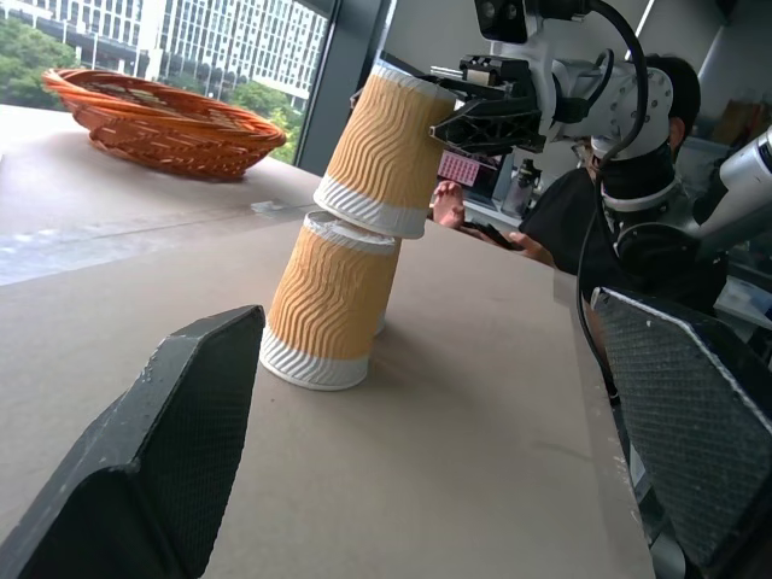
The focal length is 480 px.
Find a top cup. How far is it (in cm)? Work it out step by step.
Position in the image: (379, 181)
Endpoints: (364, 226), (418, 79)
Size in the image = √((418 - 364)² + (226 - 79)²) = 157 px
True size ≈ 8.4 cm
Depth = focal length · true size / size in the image = 480 · 8.4 / 157 = 25.7 cm
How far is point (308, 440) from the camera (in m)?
0.22
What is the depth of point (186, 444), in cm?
6.7
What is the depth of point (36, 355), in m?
0.21
